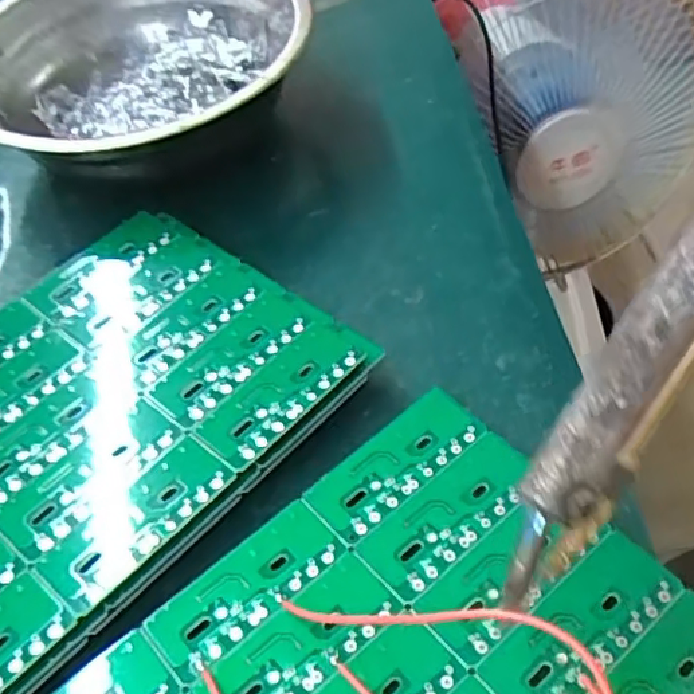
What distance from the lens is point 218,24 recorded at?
330mm

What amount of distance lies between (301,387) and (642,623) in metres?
0.101

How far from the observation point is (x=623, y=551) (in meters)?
0.169

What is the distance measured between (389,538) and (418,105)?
197 millimetres

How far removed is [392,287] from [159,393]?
8.1 cm

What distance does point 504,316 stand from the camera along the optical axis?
0.764 ft

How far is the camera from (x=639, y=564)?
16.7cm

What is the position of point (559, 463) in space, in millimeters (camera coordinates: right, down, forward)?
(40, 22, 139)

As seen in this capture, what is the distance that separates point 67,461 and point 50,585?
3.4 cm

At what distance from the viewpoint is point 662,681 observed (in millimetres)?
151

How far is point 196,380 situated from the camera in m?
0.210

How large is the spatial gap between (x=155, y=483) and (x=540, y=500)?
0.321ft

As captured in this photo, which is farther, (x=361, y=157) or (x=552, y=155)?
(x=552, y=155)

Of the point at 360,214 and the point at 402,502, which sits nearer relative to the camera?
the point at 402,502

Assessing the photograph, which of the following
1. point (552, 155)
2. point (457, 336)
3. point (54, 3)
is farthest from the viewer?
point (552, 155)

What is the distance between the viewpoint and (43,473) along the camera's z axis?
197 millimetres

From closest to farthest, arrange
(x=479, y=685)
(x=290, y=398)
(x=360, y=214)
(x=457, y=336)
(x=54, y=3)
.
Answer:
(x=479, y=685) → (x=290, y=398) → (x=457, y=336) → (x=360, y=214) → (x=54, y=3)

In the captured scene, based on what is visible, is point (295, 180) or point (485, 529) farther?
point (295, 180)

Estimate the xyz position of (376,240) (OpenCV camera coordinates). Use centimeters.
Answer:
(1.0, -3.5, 26.1)

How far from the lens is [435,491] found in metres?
0.187

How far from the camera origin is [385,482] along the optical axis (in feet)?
0.626

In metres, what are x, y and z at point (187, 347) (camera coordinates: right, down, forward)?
(-0.045, 0.000, 0.218)

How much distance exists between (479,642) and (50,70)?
0.918 feet
